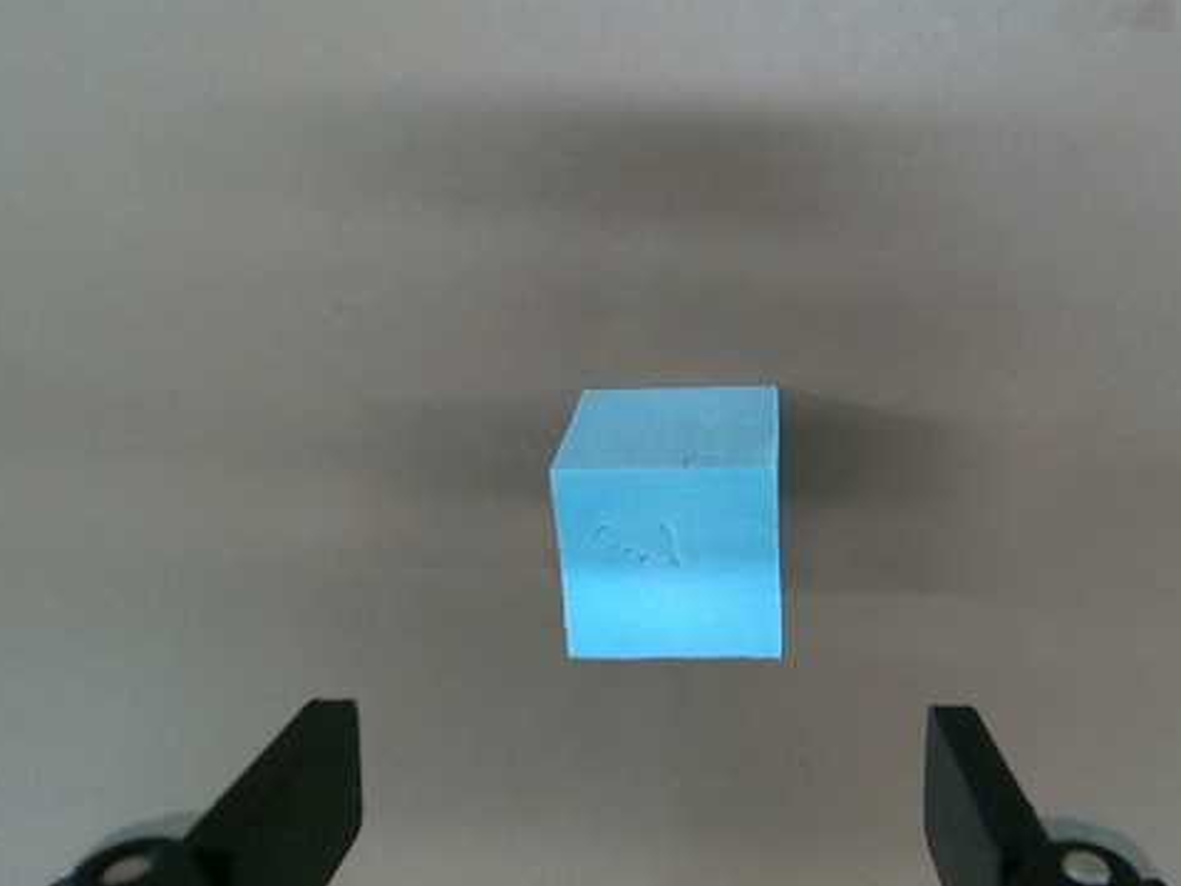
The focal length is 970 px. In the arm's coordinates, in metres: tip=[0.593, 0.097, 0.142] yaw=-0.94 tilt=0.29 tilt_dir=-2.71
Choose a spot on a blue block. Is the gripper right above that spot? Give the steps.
Blue block: pixel (676, 524)
Going straight down, the gripper lands at: (683, 490)
Error right in the picture ≈ -0.002 m
Error up in the picture ≈ -0.008 m
Picture right, in the arm's axes = (cos(yaw), sin(yaw)) = (cos(-0.94), sin(-0.94)) = (0.590, -0.808)
Picture up, in the arm's axes = (-sin(yaw), cos(yaw)) = (0.808, 0.590)
Move = error right * picture right + error up * picture up = -0.002 * (0.590, -0.808) + (-0.008) * (0.808, 0.590) = (-0.008, -0.003) m
New position = tip + move = (0.593, 0.097) + (-0.008, -0.003) = (0.585, 0.094) m
Distance to move = sqrt((-0.008)^2 + (-0.003)^2) = 0.009 m
Lined up (within 0.02 m)? 0.009 < 0.02, so yes
